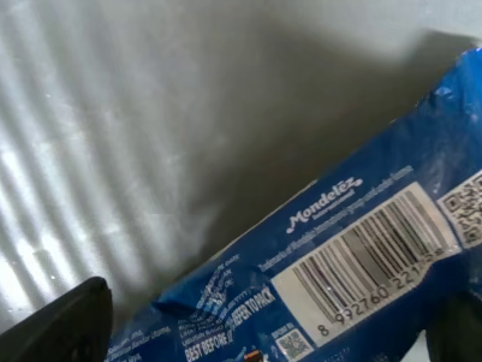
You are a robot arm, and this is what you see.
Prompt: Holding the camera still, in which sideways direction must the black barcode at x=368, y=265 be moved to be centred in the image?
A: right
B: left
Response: B

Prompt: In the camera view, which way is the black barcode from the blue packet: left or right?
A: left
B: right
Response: A

